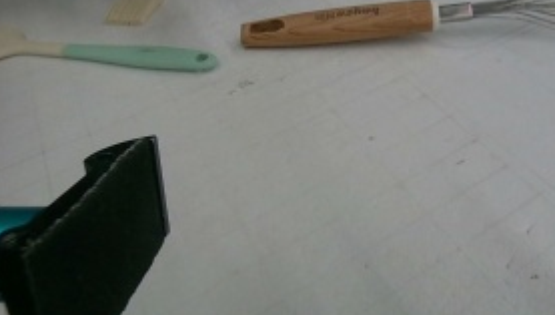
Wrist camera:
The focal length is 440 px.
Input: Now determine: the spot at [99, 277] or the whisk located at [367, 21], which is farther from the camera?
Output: the whisk located at [367, 21]
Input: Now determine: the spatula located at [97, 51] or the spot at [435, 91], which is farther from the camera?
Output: the spatula located at [97, 51]
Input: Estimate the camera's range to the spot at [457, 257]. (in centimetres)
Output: 17.0 centimetres
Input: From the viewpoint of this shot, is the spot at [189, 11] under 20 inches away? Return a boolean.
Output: true
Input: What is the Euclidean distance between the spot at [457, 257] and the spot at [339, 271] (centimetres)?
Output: 4.8 centimetres
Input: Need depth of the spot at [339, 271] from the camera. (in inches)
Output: 6.9 inches
